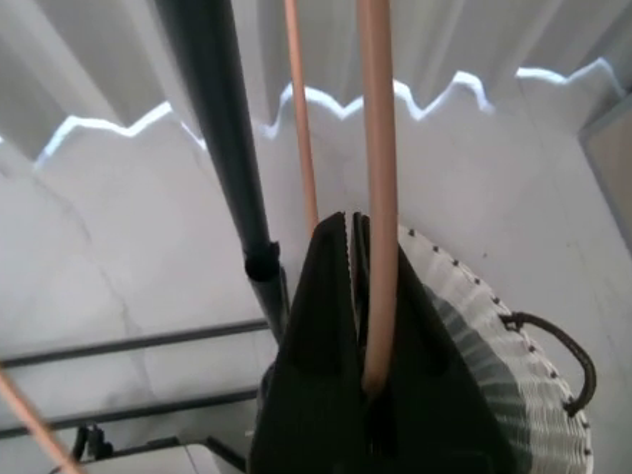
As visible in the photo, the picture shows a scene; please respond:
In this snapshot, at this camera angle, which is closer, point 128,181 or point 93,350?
point 93,350

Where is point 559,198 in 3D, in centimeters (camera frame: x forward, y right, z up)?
(115.7, 60.9, 9.7)

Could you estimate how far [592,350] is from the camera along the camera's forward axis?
40.86 inches

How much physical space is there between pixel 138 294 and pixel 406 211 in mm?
668

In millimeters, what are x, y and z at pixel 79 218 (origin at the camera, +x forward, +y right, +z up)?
(1102, -573, 45)

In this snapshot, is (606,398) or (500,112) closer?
(606,398)

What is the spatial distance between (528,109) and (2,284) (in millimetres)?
1392

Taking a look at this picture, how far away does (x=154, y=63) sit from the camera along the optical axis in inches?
39.34

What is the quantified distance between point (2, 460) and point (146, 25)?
3.040 ft

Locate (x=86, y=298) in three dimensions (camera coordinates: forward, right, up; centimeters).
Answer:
(104.3, -52.7, -14.2)

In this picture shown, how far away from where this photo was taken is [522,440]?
2.344ft

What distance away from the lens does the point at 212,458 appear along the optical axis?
705 mm

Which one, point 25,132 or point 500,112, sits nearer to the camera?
point 25,132

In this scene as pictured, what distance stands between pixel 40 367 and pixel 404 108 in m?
1.075

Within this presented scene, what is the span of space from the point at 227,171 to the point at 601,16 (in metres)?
1.241

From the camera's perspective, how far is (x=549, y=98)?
126.3cm

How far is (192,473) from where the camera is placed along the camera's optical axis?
0.692m

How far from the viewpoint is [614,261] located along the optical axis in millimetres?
1107

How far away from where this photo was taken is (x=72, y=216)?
1.102 metres

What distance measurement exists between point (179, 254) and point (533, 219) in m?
0.865

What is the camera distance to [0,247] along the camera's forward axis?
1070mm
